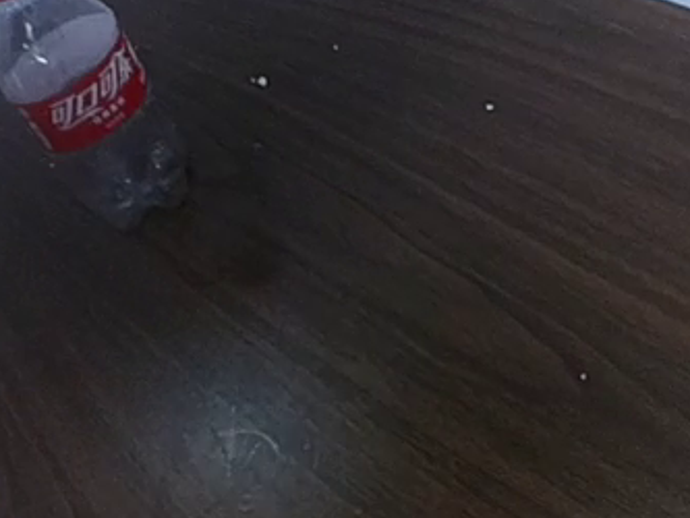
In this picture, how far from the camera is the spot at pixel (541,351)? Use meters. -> 0.260 meters
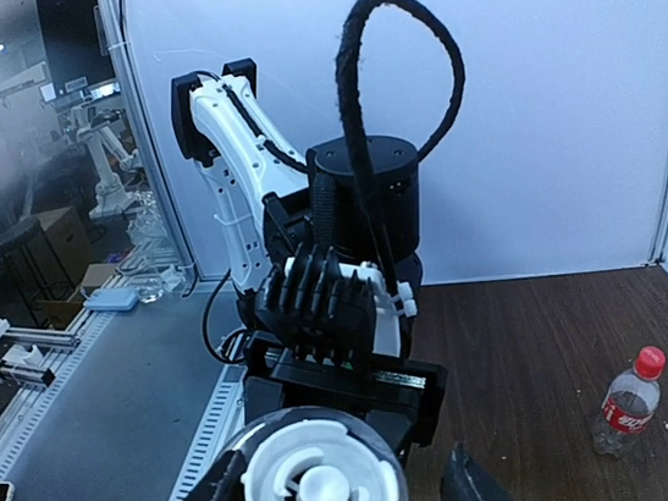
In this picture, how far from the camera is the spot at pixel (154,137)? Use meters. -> 0.723 meters
